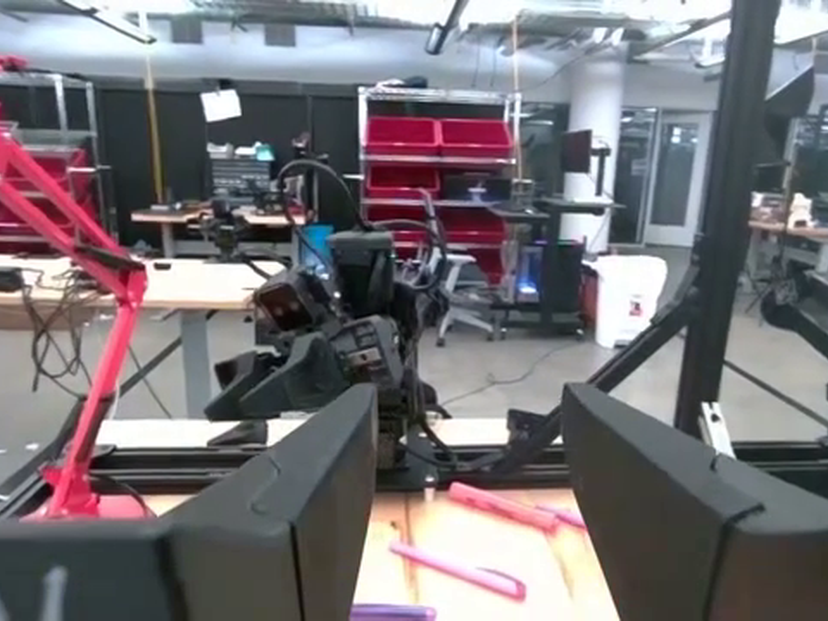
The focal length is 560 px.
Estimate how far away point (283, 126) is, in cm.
426.8
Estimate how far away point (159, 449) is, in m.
0.67
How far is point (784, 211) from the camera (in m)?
4.13
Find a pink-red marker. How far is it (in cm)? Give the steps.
Position in the image: (466, 494)
Edge pixels: (449, 489), (557, 525)
Size in the image = √((557 − 449)² + (525 − 489)²) = 114 px
True size ≈ 12.0 cm
Distance = focal length × true size ÷ size in the image = 560 × 12.0 ÷ 114 = 58.9 cm
